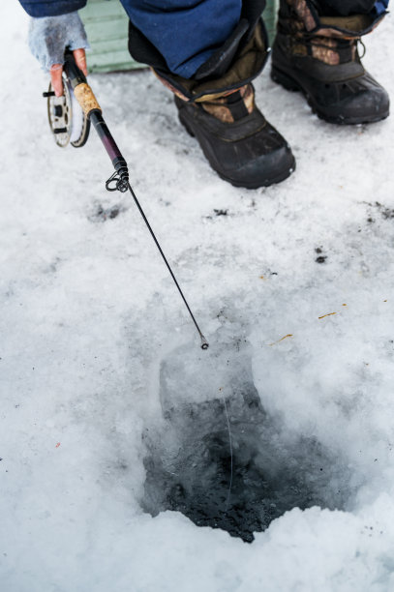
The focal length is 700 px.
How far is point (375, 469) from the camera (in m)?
0.973
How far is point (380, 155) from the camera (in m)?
1.268
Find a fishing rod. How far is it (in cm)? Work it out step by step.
Location: (77, 133)
Opposite edges: (66, 51), (208, 344)
Apparent span = √((208 − 66)² + (344 − 51)²) = 326 px
True span ≈ 52.4 cm
Distance from the camera = focal length × true span / apparent span = 700 × 52.4 / 326 = 112.5 cm
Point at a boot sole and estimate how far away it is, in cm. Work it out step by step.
Location: (229, 178)
Opposite edges: (178, 117), (275, 184)
Apparent span = √((275 − 178)² + (184 − 117)²) = 118 px
True span ≈ 21.0 cm
Distance from the camera = focal length × true span / apparent span = 700 × 21.0 / 118 = 124.6 cm
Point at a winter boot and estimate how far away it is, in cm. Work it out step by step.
Location: (227, 106)
Opposite edges: (131, 25), (266, 184)
Apparent span = √((266 − 131)² + (184 − 25)²) = 209 px
True span ≈ 36.8 cm
Distance from the camera = focal length × true span / apparent span = 700 × 36.8 / 209 = 123.3 cm
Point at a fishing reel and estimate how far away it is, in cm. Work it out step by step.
Location: (67, 116)
Opposite edges: (63, 72), (75, 147)
Apparent span = √((75 − 63)² + (147 − 72)²) = 76 px
True span ≈ 12.7 cm
Distance from the camera = focal length × true span / apparent span = 700 × 12.7 / 76 = 117.0 cm
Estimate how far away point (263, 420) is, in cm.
104.3
